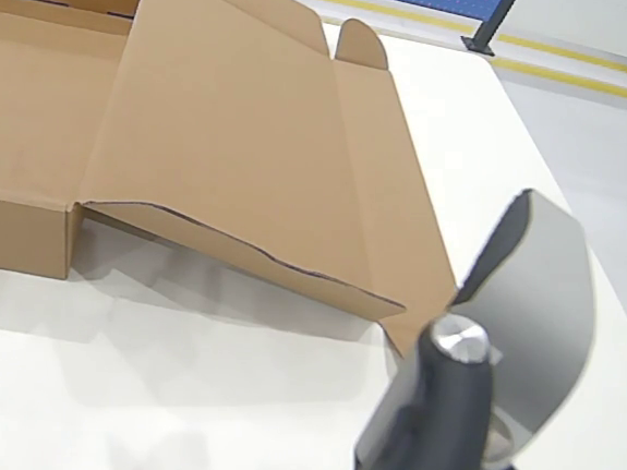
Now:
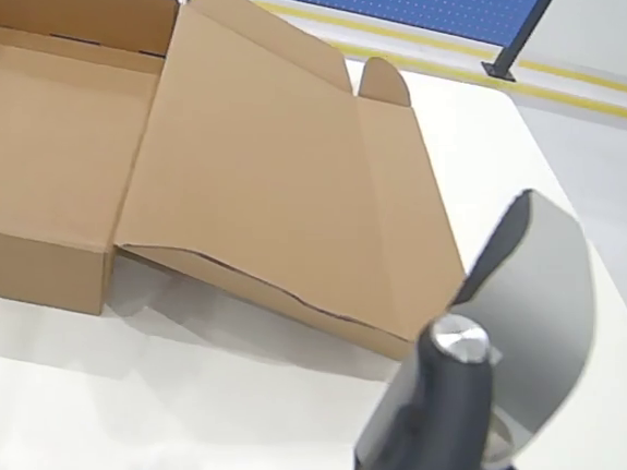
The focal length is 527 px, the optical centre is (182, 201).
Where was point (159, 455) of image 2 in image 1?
[126, 419]
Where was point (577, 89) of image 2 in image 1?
[554, 64]
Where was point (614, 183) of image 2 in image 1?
[589, 156]
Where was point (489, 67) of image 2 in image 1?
[468, 41]
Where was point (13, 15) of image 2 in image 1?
out of view
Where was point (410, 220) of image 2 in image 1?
[386, 182]
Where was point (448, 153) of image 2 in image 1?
[425, 115]
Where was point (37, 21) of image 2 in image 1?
out of view
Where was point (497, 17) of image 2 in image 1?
out of view
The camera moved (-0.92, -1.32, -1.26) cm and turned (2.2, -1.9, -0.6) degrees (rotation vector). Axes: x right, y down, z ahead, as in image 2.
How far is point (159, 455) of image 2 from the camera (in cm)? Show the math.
Same point in image 1: (126, 419)
Lens distortion: small
Corrected for the turn = (126, 419) rotated by (-2.2, 1.9, 0.6) degrees = (140, 442)
Parallax in x = 140 − 159 = -19 px
Pixels from centre = 140 − 182 = -42 px
Depth = (focal length × move right − pixels from centre × move ahead) / parallax = (527 × (-0.92) − (-42) × (-1.26)) / (-19) = (-484.84 − 52.92) / (-19) = -537.76 / (-19) = 28.3 cm
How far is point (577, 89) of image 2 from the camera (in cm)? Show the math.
Same point in image 1: (554, 64)
Lens distortion: too large to triangulate
Depth ≈ 234.1 cm
